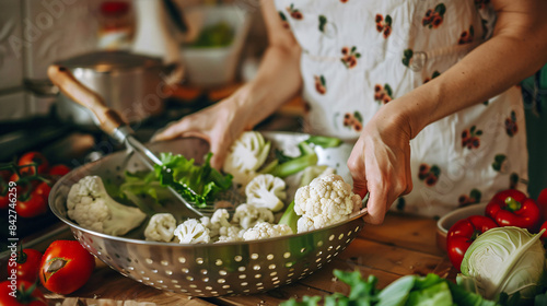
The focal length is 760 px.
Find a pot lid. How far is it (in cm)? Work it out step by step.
Location: (111, 61)
Edge pixels: (57, 62), (161, 61)
Span in the image = sqrt((161 - 57)^2 + (62 - 61)^2) = 104 px
Physical span: about 19.3 cm
Depth = focal length * physical span / span in the image = 760 * 19.3 / 104 = 141.0 cm
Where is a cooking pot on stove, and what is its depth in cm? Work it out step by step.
Location: (118, 85)
Edge pixels: (59, 95), (179, 78)
Span in the image = sqrt((179 - 59)^2 + (95 - 78)^2) = 121 px
Physical span: about 22.6 cm
Depth = focal length * physical span / span in the image = 760 * 22.6 / 121 = 142.0 cm
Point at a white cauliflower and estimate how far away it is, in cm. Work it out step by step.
Location: (101, 209)
Edge pixels: (69, 191), (136, 226)
Span in the image = sqrt((136 - 69)^2 + (226 - 191)^2) = 76 px
Physical span: about 9.9 cm
Depth = focal length * physical span / span in the image = 760 * 9.9 / 76 = 99.0 cm
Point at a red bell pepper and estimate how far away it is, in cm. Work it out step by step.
Location: (513, 210)
Edge pixels: (488, 203), (538, 216)
Span in the image = sqrt((538 - 488)^2 + (216 - 203)^2) = 52 px
Physical span: about 6.9 cm
Depth = focal length * physical span / span in the image = 760 * 6.9 / 52 = 100.8 cm
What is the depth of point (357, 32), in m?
1.137
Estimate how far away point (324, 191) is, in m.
0.926
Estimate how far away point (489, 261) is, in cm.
88.8
